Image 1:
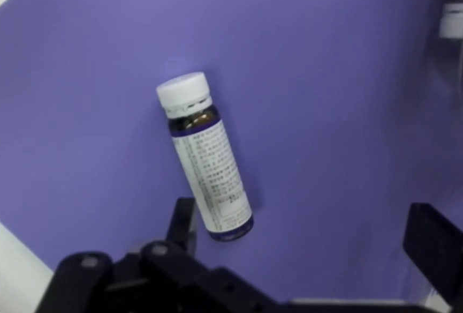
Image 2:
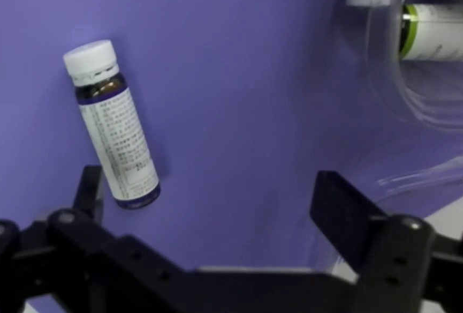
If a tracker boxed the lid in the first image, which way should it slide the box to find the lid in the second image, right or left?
left
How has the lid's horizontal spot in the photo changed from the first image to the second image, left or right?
left
